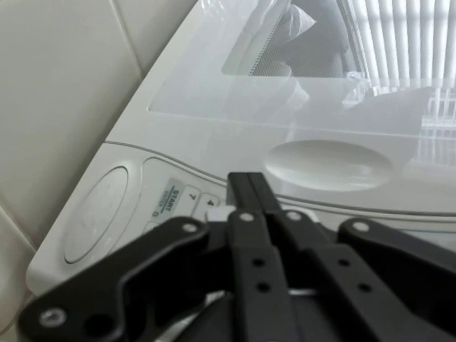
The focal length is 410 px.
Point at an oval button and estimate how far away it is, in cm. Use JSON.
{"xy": [94, 213], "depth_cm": 23.7}
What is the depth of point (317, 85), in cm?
24.3
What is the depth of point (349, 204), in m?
0.187
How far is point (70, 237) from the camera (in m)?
0.233
